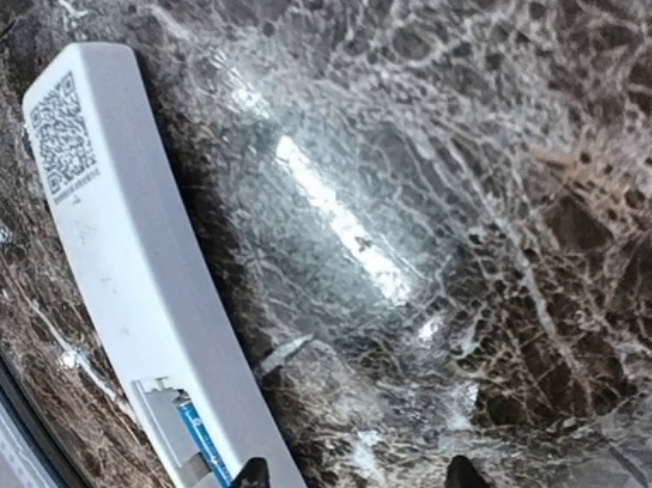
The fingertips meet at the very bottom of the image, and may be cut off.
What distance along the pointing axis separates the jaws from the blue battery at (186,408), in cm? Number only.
2.1
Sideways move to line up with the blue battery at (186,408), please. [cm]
left: 4.4
